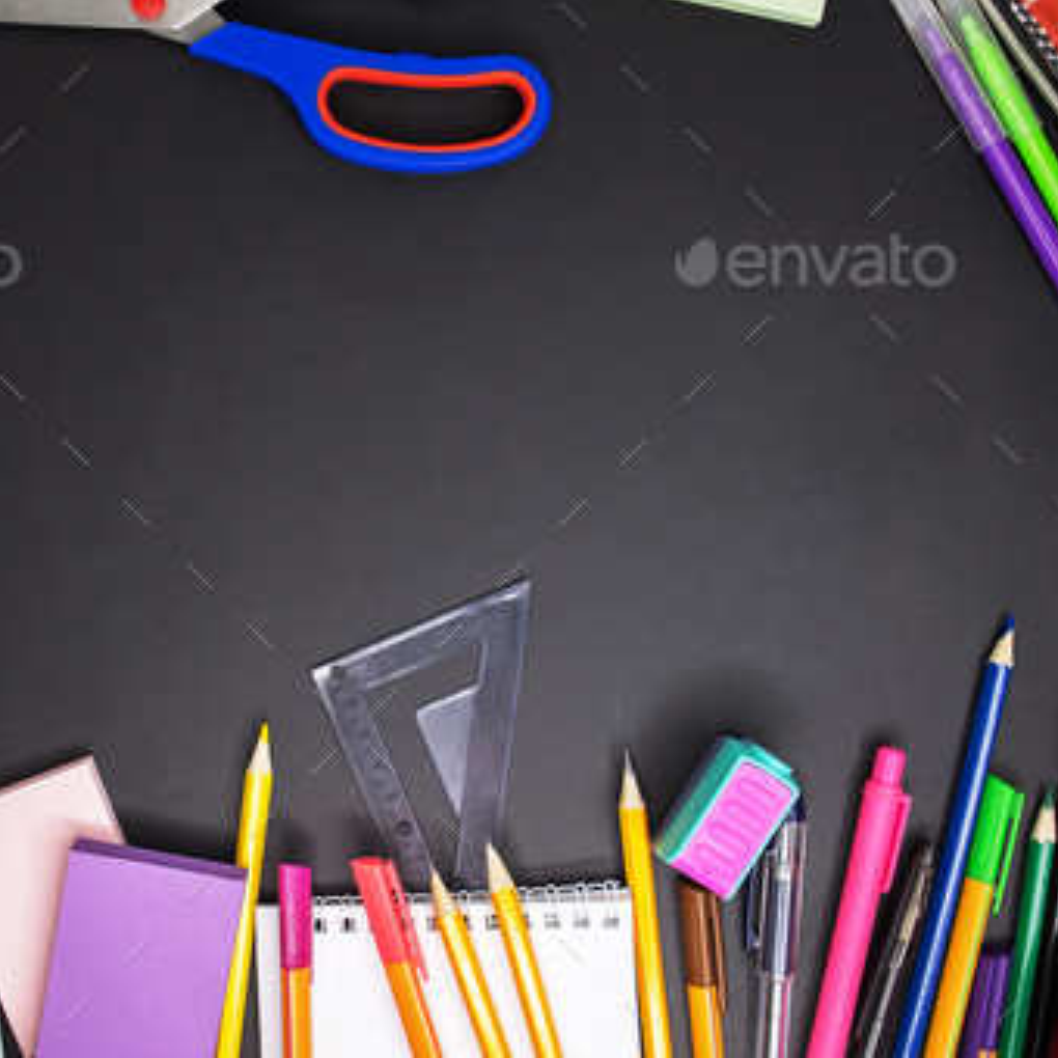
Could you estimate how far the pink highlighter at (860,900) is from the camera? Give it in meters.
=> Approximately 0.439 meters
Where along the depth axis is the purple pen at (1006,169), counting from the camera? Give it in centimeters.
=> Approximately 45.1 centimeters
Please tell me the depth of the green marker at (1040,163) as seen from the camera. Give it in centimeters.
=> Approximately 45.1 centimeters
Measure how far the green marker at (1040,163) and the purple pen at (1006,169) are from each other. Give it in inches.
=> Approximately 0.4 inches
